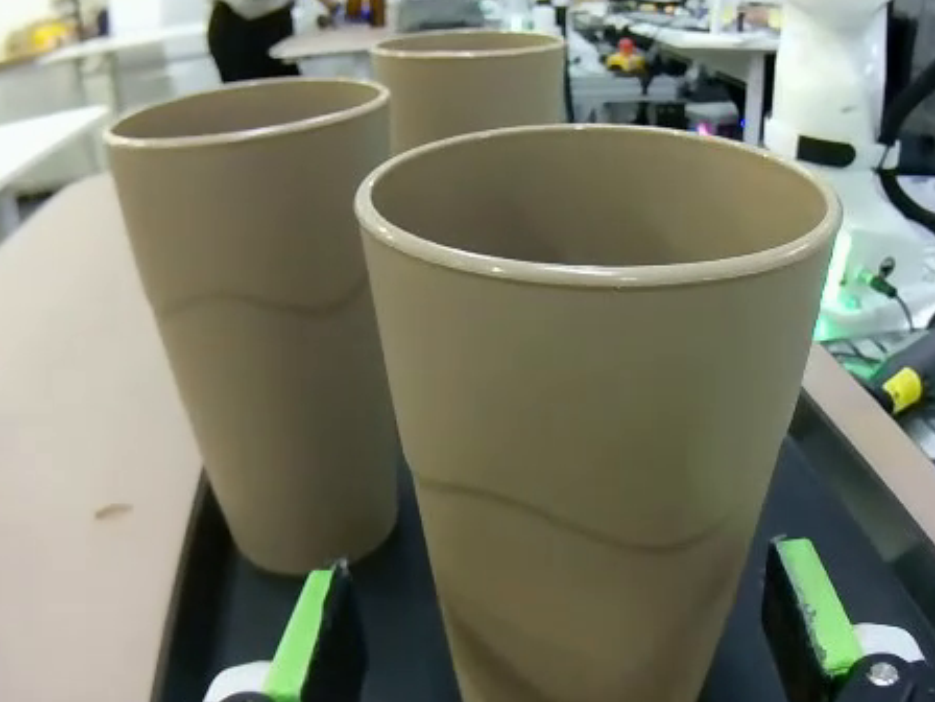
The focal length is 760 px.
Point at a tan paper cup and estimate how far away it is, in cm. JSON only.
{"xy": [595, 291], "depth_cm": 9.8}
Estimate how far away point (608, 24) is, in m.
2.354
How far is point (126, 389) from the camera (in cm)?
36.8
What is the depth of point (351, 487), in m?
0.246
